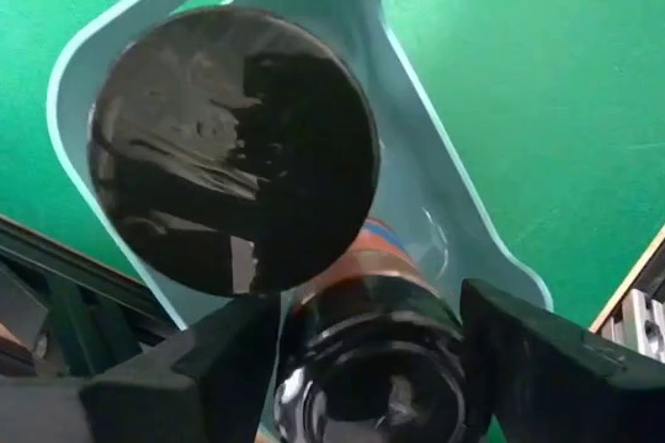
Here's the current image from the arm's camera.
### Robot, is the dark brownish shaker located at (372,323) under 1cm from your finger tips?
No.

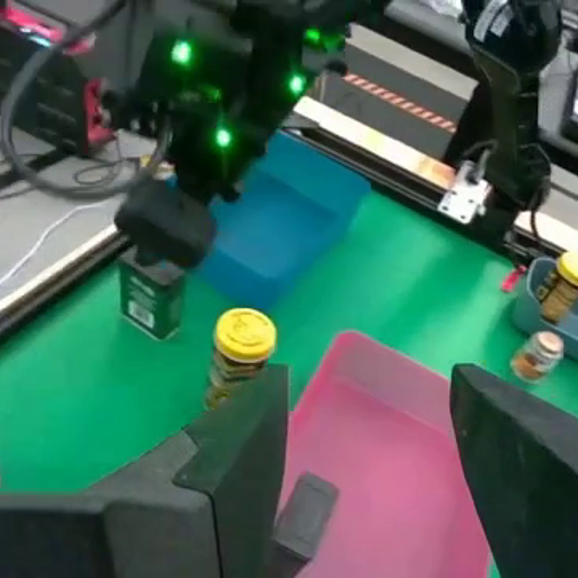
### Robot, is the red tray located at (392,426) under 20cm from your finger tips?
No.

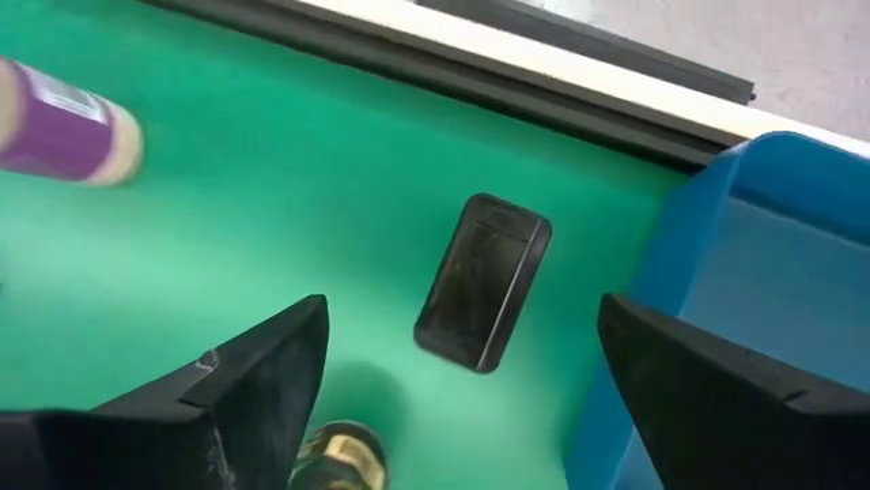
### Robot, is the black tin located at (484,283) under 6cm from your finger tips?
Yes.

